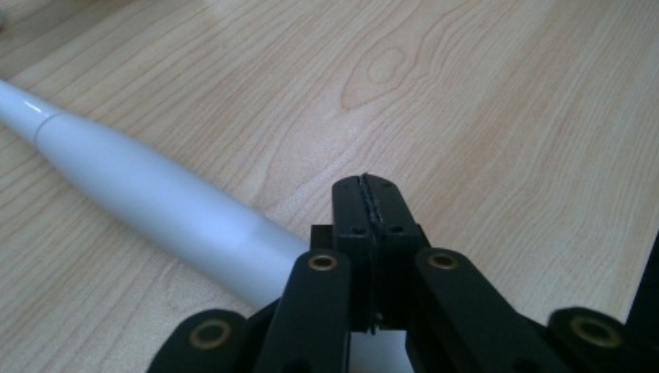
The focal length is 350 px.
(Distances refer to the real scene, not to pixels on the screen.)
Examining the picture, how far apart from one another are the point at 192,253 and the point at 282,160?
0.05 m

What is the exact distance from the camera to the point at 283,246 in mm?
94

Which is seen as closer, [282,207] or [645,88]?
[282,207]

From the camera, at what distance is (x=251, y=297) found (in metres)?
0.09

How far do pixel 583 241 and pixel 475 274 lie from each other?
10.1 cm

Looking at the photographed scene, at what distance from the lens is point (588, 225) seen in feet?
0.47

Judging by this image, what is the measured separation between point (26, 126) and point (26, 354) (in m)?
0.07

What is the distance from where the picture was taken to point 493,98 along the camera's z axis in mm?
161

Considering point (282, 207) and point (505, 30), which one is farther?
point (505, 30)

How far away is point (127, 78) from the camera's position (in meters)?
0.14

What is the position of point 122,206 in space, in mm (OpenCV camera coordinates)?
(-67, 6, 113)

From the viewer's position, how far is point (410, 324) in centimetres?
7.7

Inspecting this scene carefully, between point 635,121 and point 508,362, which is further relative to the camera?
point 635,121

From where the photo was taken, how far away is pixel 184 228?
0.11 metres

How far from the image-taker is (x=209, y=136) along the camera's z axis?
136 millimetres

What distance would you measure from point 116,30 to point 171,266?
0.11m

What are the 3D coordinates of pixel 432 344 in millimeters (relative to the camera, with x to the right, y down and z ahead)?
(20, 30, 68)
